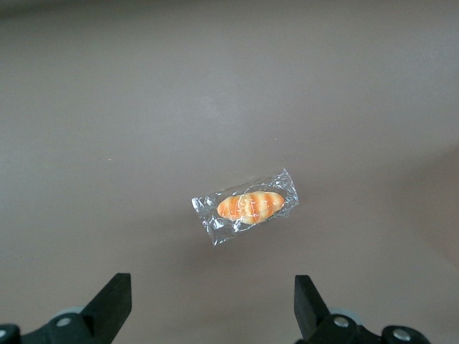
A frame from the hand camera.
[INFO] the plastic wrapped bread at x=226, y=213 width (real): 9 centimetres
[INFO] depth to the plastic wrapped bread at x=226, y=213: 57 centimetres
